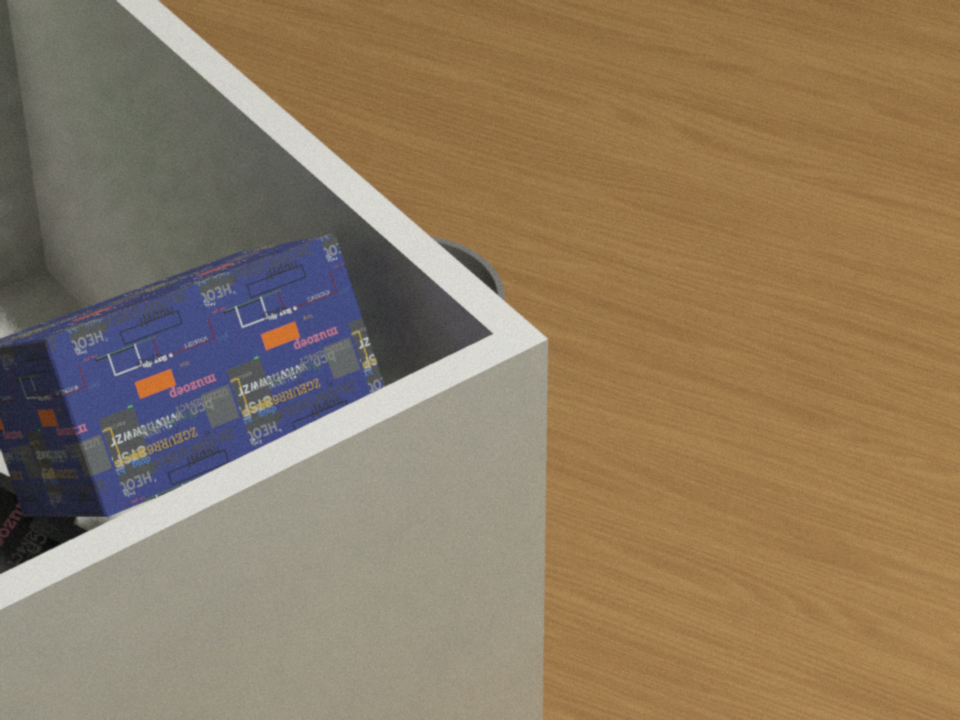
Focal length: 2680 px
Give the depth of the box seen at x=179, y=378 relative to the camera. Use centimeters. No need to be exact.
The camera is 94cm from the box seen at x=179, y=378.
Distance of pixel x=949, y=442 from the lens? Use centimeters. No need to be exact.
123cm from the camera.
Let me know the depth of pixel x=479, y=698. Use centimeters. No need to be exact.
It's 105cm away.
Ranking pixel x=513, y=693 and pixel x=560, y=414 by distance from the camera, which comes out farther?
Pixel x=560, y=414 is farther.
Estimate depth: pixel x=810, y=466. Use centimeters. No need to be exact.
Depth: 122cm.
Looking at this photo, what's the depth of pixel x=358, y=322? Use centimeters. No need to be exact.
Its depth is about 98cm.
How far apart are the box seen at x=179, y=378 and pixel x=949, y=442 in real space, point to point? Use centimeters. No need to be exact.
Just about 44cm.
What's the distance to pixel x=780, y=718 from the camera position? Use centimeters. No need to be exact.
I'd estimate 111cm.
